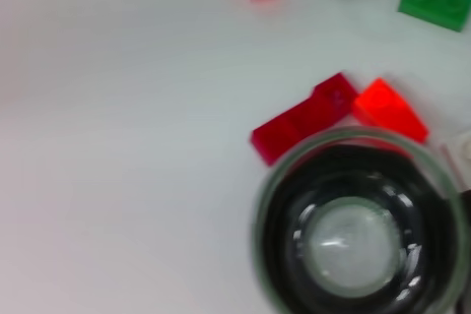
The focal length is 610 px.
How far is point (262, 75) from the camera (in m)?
0.28
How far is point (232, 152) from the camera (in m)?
0.27
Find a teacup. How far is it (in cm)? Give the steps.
Position in the image: (353, 236)
Opposite edges: (254, 224), (469, 224)
Span in pixels = 469 - 254 = 215 px
True span ≈ 8.3 cm
Depth = focal length × true span / span in pixels = 610 × 8.3 / 215 = 23.5 cm
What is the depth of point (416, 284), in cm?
24.1
